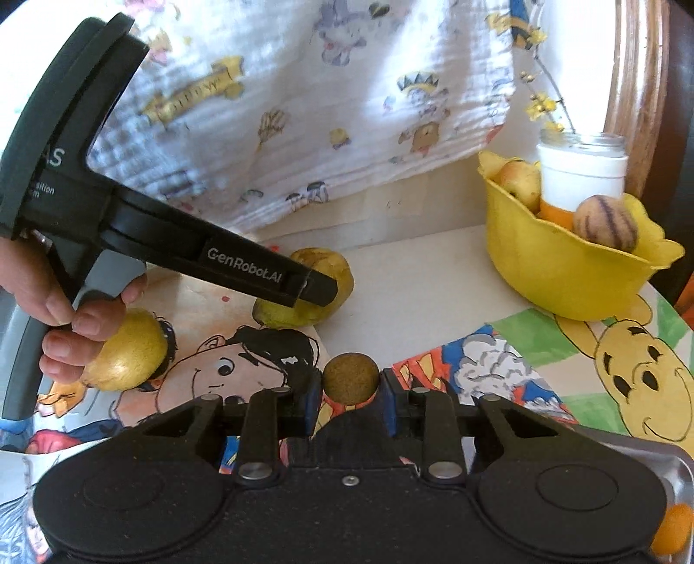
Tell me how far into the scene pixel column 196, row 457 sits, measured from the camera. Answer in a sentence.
Pixel column 196, row 457 lies at roughly 0.056 m from the camera.
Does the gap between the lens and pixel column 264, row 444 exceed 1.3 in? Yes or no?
Yes
